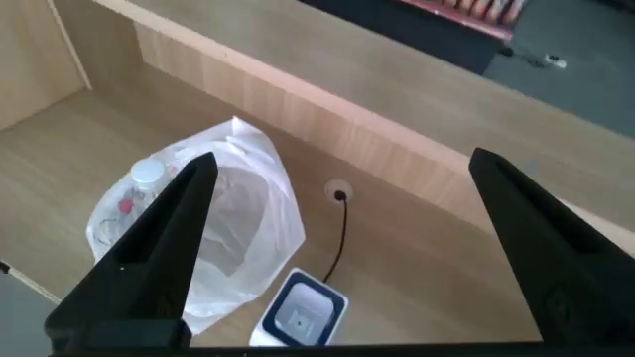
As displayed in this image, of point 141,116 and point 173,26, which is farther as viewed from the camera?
point 141,116

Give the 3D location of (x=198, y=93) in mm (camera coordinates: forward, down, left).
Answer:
(751, -194, 273)

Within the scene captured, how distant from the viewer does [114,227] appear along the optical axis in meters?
0.472

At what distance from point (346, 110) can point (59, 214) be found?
48.6 centimetres

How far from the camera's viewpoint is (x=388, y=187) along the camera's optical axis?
2.315 feet

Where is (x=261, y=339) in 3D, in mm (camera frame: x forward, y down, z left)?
(424, 215, 72)

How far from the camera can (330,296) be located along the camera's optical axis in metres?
0.468

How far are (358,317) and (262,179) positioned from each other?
0.275 meters

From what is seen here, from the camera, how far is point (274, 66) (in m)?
0.458

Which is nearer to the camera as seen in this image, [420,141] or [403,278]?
[420,141]

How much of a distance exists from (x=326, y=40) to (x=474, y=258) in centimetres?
50.8

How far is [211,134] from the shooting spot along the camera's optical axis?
50.5cm

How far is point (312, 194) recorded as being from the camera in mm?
657

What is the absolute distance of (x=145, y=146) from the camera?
630 millimetres

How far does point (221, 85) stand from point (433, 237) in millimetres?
558

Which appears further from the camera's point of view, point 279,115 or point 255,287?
point 279,115

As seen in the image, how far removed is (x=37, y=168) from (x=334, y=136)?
53.9 cm

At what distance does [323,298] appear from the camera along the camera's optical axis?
46.4cm

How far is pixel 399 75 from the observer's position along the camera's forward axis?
0.501 metres

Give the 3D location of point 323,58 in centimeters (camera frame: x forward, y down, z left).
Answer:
(49.0, -18.1, -1.2)

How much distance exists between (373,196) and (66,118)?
636 millimetres
